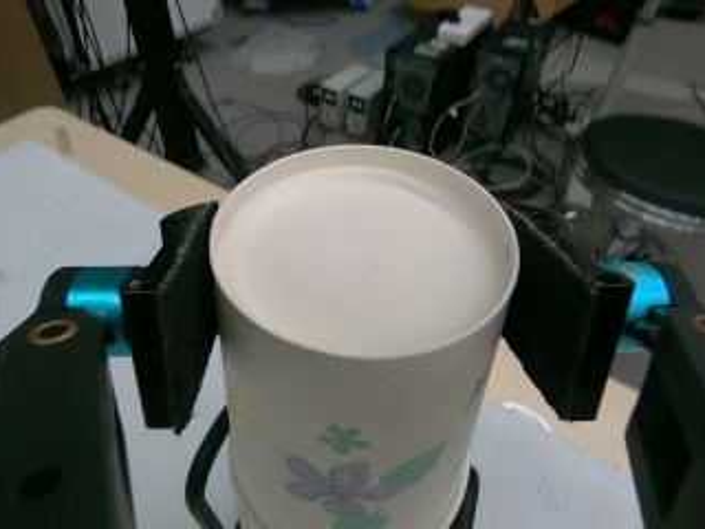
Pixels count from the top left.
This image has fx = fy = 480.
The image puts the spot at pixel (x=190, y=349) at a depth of 3.3 inches.
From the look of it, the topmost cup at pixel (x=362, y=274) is 3.4 inches from the camera.
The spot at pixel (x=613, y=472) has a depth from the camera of 11.1 inches.
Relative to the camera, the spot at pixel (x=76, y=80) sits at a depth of 68.0 inches.
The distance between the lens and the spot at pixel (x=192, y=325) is 3.3 inches.
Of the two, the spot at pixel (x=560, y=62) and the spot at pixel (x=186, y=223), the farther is the spot at pixel (x=560, y=62).
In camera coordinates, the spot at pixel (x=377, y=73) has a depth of 67.9 inches.
